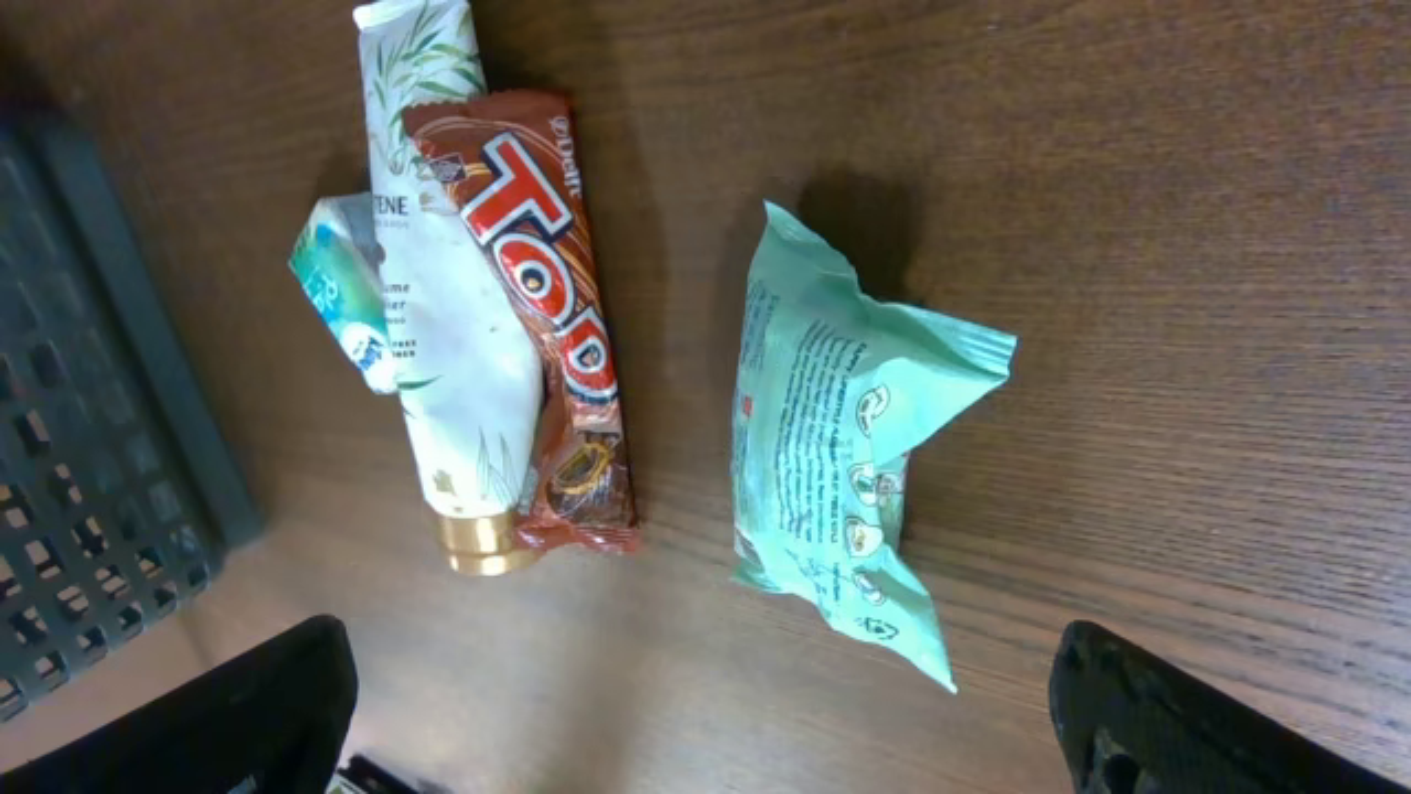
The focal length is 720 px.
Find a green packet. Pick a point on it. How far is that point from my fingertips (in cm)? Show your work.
Where the fingertips would meet: at (697, 658), depth ≈ 9.5 cm
Green packet: at (336, 250), depth ≈ 28.8 cm
Ahead = object depth - fingertip depth = 28.8 - 9.5 = 19.3 cm
Right of the fingertips ≈ -14.7 cm
Down from the fingertips ≈ -9.3 cm
Total distance = √(ahead² + right² + down²) = √(19.3² + (-14.7)² + (-9.3)²) = 26.0 cm
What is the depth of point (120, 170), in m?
0.46
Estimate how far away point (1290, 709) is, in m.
0.18
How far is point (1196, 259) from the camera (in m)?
0.16
